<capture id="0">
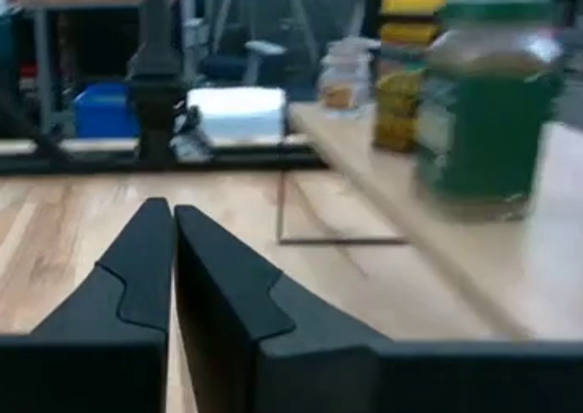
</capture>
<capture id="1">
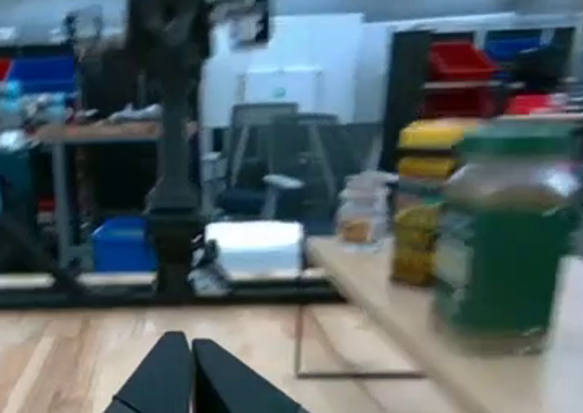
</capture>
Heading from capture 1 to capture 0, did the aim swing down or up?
Down
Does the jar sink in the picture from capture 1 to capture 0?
No
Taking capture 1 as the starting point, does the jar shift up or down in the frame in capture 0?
Up
